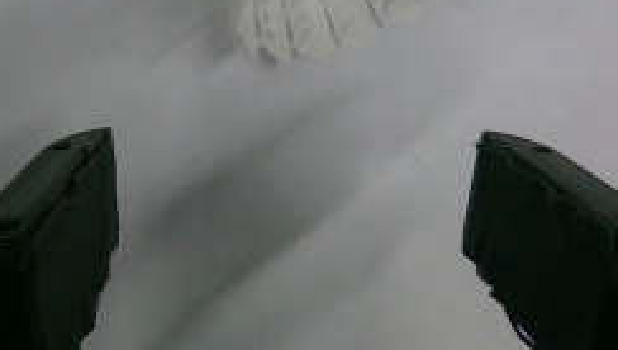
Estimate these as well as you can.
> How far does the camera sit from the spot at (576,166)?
About 3.5in.
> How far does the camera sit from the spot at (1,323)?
About 2.6in.
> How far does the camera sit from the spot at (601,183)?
About 3.3in.
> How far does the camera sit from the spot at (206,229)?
About 5.2in.
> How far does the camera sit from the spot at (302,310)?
About 5.5in.
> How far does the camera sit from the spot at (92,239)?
About 3.4in.
